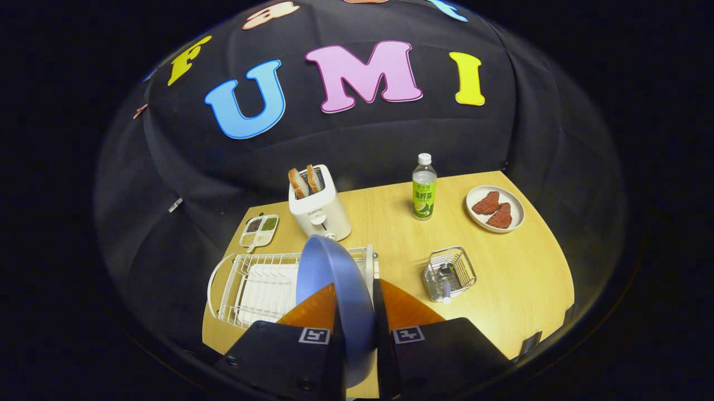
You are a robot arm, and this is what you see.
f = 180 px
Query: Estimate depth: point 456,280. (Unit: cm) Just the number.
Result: 31.7
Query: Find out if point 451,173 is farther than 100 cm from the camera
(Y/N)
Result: N
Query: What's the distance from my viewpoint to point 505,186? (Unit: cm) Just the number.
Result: 53.4
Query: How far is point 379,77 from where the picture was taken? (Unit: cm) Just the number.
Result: 41.3
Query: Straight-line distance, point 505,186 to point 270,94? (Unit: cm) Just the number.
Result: 88.9
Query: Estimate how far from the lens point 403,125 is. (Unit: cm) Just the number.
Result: 55.0
